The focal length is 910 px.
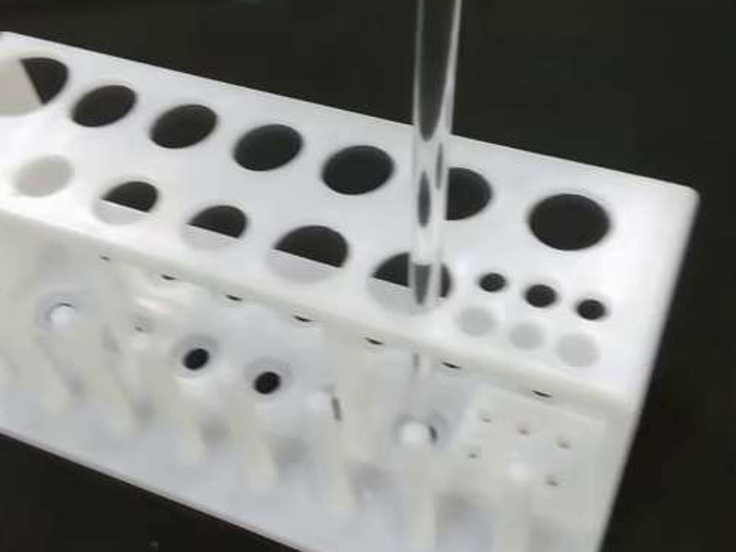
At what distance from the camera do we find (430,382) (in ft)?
0.988

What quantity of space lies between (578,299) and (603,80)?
206 mm

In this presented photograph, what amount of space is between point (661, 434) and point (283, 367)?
127 millimetres

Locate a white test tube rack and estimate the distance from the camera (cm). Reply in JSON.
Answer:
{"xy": [235, 280], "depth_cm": 23.5}

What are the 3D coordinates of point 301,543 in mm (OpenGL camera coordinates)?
(-20, -82, -277)

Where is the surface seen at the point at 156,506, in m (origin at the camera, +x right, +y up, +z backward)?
(-0.069, -0.075, -0.294)

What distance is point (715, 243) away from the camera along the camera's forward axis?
343 mm

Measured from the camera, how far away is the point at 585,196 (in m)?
0.244

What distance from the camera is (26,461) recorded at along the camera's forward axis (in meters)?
0.307

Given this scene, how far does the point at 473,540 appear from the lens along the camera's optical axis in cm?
27.2

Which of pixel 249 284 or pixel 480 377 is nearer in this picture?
pixel 249 284

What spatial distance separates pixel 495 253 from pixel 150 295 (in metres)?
0.156

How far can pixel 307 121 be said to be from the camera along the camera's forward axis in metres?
0.270

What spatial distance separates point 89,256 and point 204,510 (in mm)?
90

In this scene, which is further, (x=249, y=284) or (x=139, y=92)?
(x=139, y=92)

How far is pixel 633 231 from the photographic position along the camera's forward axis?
23.5 centimetres

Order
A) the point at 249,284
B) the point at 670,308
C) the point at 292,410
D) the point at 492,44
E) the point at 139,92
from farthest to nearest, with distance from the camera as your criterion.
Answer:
the point at 492,44, the point at 670,308, the point at 292,410, the point at 139,92, the point at 249,284

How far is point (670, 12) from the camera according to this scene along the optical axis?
1.397ft

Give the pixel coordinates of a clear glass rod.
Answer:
(434, 115)
